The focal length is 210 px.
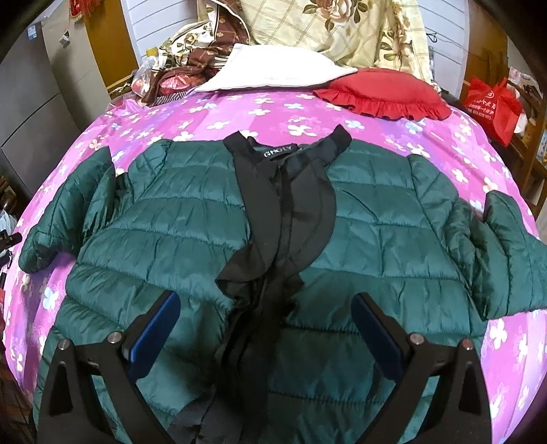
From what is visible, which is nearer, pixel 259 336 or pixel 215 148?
pixel 259 336

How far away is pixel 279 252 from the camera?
16.2 centimetres

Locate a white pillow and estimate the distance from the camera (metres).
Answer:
(273, 71), 0.434 metres

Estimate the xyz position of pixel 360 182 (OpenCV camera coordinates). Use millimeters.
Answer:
(104, -55, 205)

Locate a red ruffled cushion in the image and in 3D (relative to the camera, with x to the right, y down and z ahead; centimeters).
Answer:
(386,92), at (27.8, -32.1, 33.4)

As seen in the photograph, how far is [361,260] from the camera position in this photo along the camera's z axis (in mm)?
159

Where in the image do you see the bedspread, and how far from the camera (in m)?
(267, 113), 0.377 m

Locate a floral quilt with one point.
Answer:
(328,27)

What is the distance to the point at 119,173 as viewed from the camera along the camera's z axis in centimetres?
32.2

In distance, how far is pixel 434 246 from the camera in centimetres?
14.8

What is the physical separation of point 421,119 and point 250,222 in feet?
1.59

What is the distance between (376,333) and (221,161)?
24.0 centimetres

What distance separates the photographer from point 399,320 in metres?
0.12

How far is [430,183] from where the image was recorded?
0.595 feet

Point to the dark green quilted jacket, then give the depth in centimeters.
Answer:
(191,232), 18.7 centimeters

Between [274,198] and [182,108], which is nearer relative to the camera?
[274,198]

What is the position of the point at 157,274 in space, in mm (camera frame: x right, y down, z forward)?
(-92, 36, 162)

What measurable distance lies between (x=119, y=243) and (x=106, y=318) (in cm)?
8.3

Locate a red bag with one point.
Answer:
(492, 102)

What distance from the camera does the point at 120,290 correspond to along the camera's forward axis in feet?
0.50

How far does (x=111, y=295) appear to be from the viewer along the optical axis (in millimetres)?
150

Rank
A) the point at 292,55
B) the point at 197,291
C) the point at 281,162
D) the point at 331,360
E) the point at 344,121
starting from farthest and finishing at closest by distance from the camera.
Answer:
the point at 292,55, the point at 344,121, the point at 281,162, the point at 197,291, the point at 331,360

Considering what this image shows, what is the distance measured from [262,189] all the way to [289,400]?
7.22 inches
